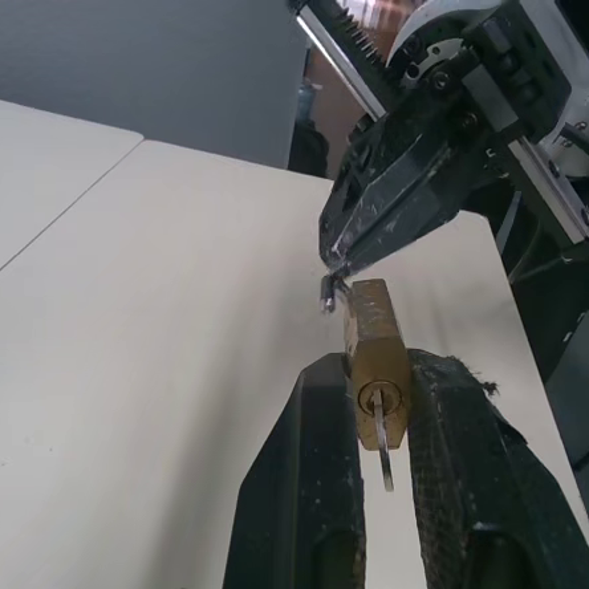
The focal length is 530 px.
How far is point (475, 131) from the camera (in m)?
0.14
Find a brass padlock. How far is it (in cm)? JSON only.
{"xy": [373, 362], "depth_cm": 9.3}
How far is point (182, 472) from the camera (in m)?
0.26
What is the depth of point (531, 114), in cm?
14.2
